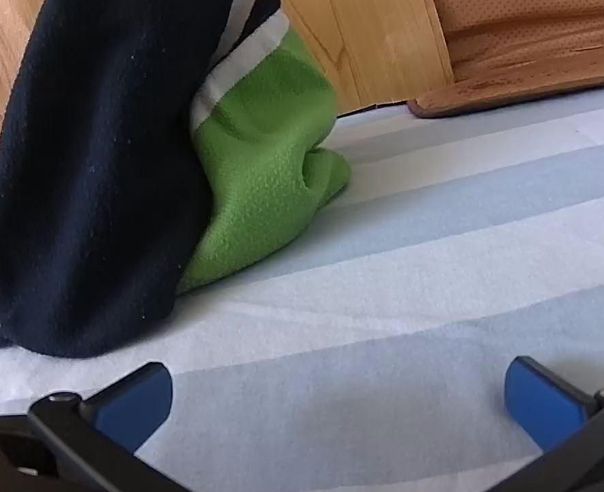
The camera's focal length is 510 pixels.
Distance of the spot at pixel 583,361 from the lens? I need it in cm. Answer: Approximately 13.9 centimetres.
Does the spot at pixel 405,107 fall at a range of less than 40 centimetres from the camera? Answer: No.
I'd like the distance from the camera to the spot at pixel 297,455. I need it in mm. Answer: Approximately 148 millimetres.
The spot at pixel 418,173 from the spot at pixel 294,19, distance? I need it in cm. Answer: Approximately 23.5 centimetres.
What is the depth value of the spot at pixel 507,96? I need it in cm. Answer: Approximately 38.0 centimetres.
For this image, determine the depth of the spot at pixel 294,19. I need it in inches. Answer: Approximately 17.9 inches.
